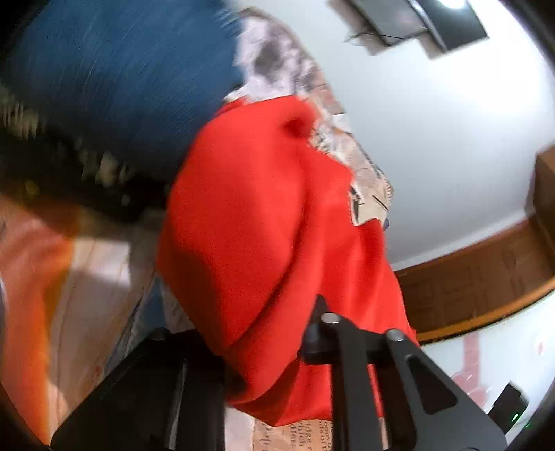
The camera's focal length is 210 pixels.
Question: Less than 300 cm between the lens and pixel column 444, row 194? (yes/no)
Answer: yes

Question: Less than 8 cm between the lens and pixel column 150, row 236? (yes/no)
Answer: no

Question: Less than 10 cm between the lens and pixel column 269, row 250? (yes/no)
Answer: yes

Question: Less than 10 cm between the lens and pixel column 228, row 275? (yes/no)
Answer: yes

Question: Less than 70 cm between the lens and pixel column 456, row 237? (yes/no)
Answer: no

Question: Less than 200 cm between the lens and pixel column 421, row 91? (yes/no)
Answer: yes

